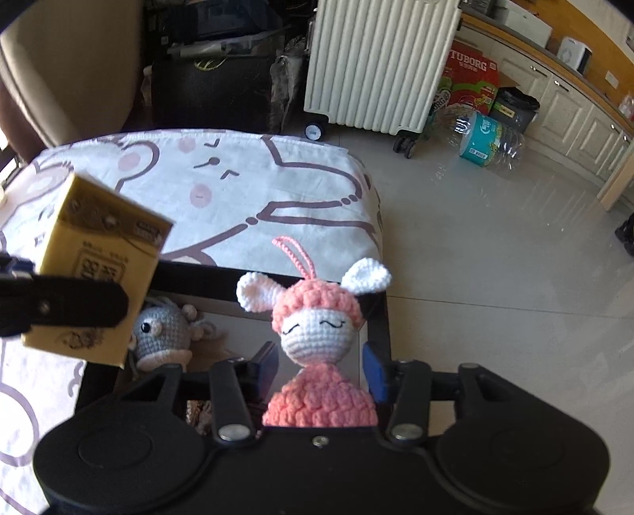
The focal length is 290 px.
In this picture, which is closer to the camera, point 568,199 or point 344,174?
point 344,174

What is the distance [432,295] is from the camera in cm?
52.3

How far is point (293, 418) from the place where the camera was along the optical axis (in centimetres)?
11.0

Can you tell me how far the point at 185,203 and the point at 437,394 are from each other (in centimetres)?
34.6

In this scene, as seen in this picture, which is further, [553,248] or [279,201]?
[553,248]

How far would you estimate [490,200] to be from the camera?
0.752m

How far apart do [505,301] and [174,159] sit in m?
0.670

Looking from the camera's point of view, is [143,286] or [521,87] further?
[521,87]

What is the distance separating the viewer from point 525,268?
2.002 ft

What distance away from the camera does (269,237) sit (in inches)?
12.36

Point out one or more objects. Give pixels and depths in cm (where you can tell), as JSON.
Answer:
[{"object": "white cloth", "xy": [245, 186], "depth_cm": 36.3}, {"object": "large clear water bottle", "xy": [483, 137]}, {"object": "pink-and-white crochet bunny", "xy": [317, 344], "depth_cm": 13.4}, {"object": "grey crochet toy", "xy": [162, 333], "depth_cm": 18.2}, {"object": "black open-top box", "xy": [380, 317], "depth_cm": 20.6}]

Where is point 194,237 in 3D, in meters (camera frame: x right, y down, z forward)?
(-0.141, -0.043, 0.302)

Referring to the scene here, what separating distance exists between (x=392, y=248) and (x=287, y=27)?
0.807 m

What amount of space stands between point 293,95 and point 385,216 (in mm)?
434

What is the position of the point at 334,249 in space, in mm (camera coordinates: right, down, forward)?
(12, -28, 318)

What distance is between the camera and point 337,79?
647 mm

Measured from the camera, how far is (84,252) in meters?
0.086

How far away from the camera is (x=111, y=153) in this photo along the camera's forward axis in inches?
15.00
